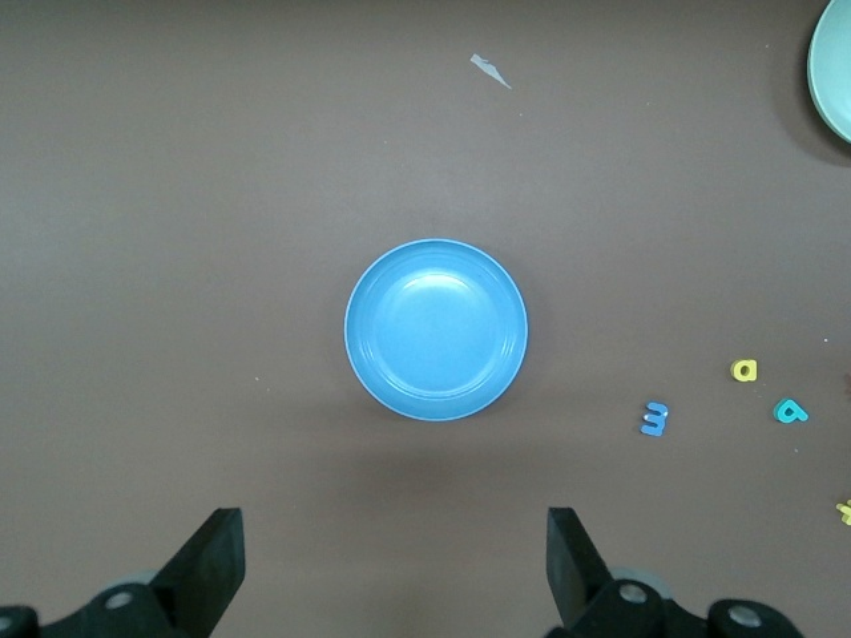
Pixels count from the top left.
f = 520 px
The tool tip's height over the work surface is 42 centimeters.
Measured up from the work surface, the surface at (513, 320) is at 2 centimeters.
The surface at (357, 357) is 2 centimeters above the work surface.
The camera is 58 centimeters above the work surface.
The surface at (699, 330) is 0 centimeters above the work surface.
